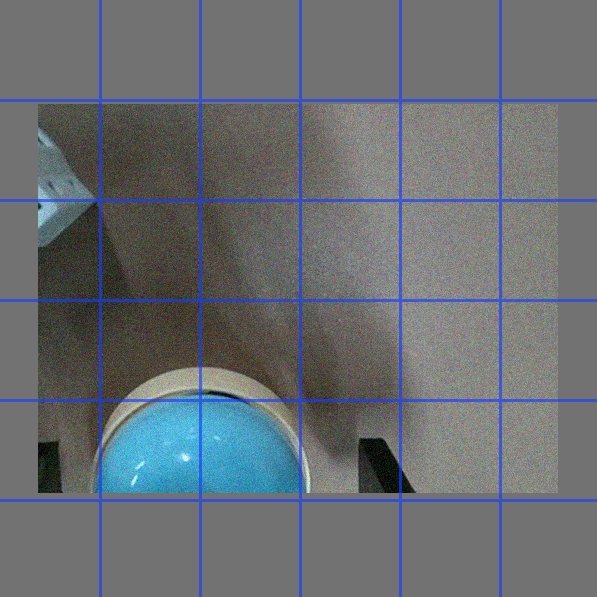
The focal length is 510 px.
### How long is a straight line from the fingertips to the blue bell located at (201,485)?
roughly 0.042 metres

